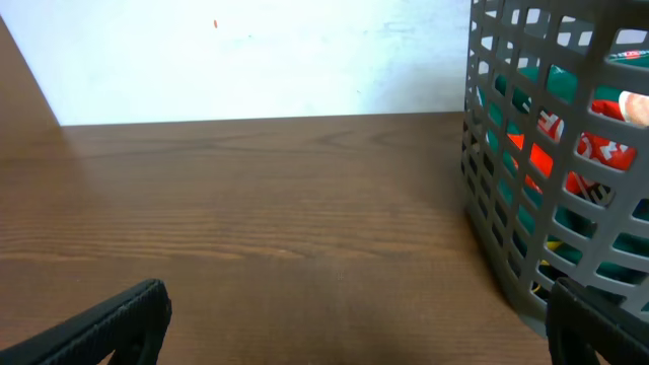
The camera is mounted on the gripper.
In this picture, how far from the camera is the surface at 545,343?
24.5 cm

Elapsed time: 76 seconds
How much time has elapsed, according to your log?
76 seconds

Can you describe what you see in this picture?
A grey plastic basket holding colourful red and green packaging stands on the right of a brown wooden surface, with a pale wall behind it and dark gripper fingers at the bottom corners.

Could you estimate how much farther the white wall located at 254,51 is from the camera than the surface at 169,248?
21.2 cm

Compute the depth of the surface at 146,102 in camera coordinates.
61.4 cm

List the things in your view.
grey basket, colourful packaging, wooden surface, pale wall, gripper fingers

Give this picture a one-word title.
Basket

